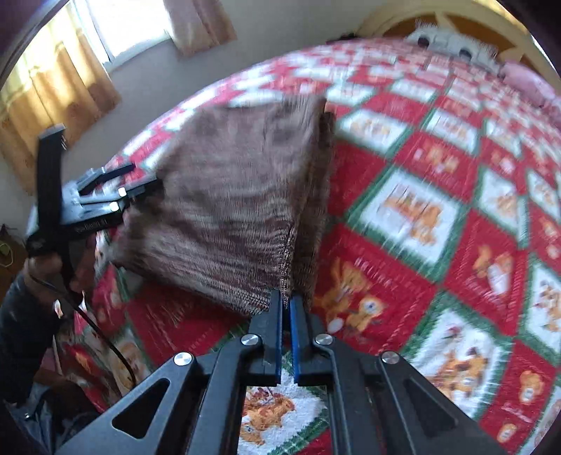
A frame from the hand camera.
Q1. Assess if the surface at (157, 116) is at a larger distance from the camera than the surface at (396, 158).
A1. yes

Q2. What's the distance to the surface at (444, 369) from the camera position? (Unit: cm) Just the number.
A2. 8.7

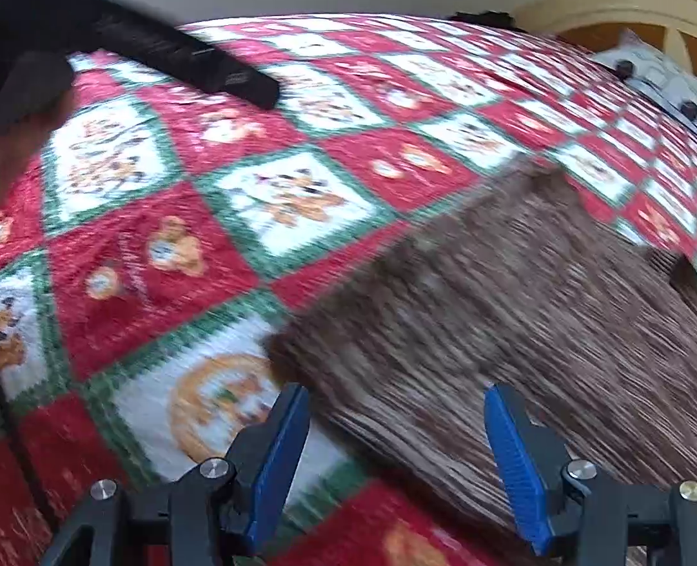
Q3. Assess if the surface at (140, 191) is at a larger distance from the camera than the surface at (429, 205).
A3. no

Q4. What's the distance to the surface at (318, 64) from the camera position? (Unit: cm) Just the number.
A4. 38.3

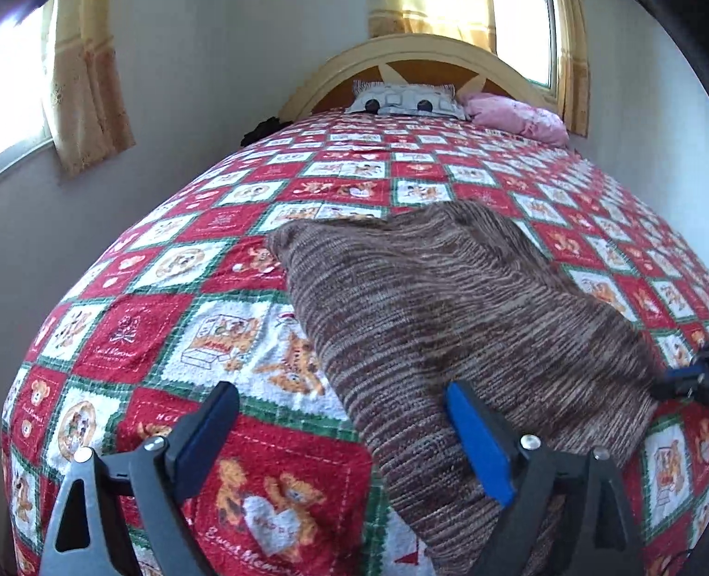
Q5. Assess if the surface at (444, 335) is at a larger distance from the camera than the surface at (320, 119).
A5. no

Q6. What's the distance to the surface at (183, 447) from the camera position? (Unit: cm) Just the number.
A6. 5.8

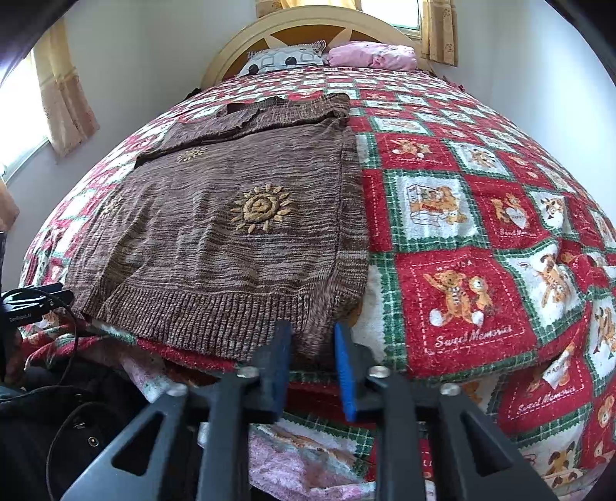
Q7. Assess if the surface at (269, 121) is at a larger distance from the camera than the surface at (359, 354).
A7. yes

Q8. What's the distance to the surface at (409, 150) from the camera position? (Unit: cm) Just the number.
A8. 23.0

